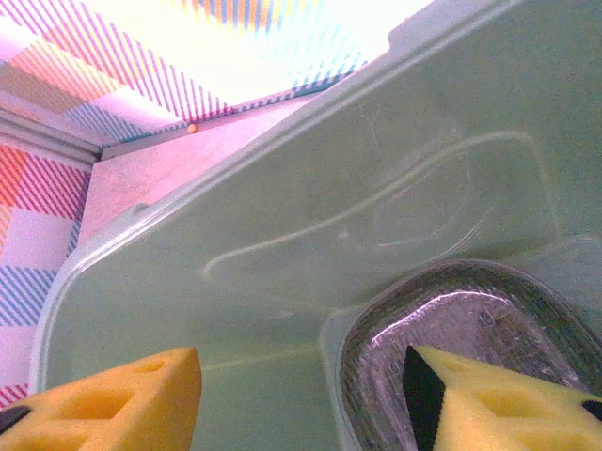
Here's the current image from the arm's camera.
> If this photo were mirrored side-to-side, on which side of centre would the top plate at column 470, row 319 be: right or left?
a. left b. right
a. left
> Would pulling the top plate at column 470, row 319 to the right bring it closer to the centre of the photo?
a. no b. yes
a. no
